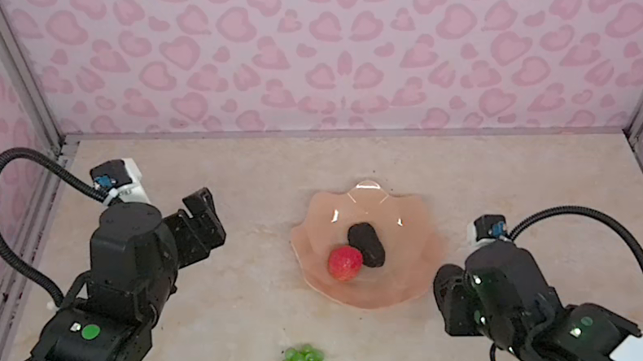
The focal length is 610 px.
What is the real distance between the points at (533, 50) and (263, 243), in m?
0.61
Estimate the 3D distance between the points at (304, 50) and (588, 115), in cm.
59.9
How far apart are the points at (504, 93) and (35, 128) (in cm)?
92.7
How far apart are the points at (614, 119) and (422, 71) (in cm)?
42.8
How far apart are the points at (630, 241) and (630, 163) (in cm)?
64.4
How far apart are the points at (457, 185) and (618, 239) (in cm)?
51.8
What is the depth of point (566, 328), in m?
0.58
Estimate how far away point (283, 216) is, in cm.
110.2
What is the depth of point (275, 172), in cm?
117.6
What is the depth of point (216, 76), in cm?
116.3
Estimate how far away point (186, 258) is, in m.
0.69
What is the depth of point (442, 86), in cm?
118.6
